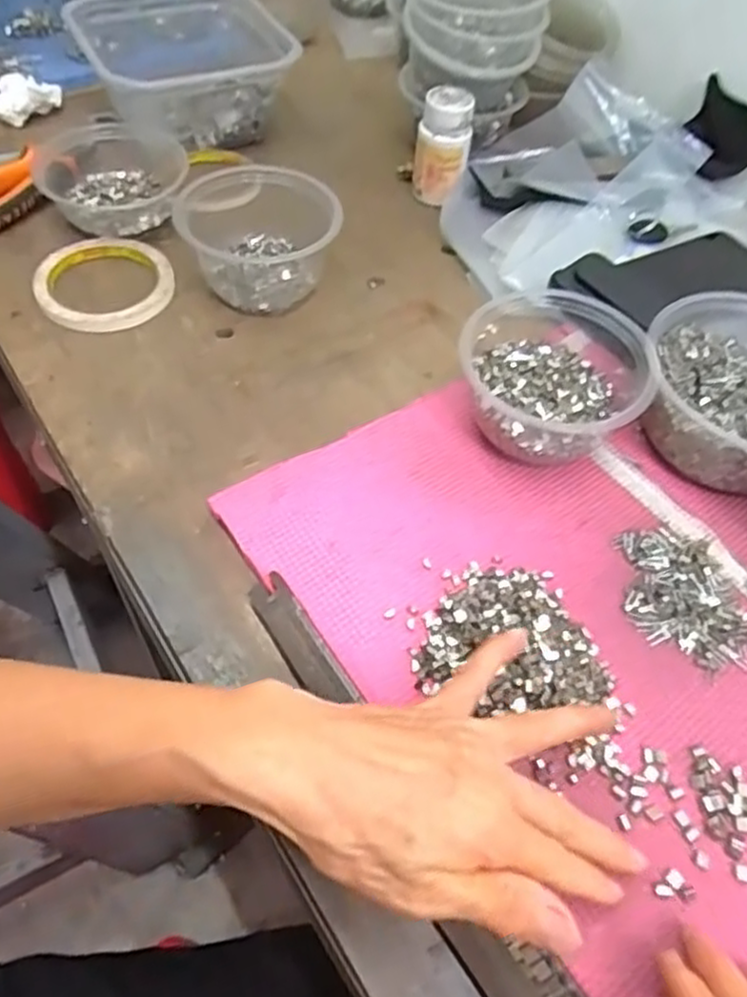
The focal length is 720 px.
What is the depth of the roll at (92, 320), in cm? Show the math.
Edge pixels: (32, 285), (175, 285)
Real span: about 10.7 cm
Span in pixels = 175 - 32 = 143 px
Distance = focal length * real span / span in pixels = 720 * 10.7 / 143 = 53.9 cm
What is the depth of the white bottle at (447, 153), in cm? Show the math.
Edge pixels: (452, 86), (434, 207)
Real span: about 10.3 cm
Span in pixels = sqrt((452 - 434)^2 + (207 - 86)^2) = 122 px
Distance = focal length * real span / span in pixels = 720 * 10.3 / 122 = 60.8 cm
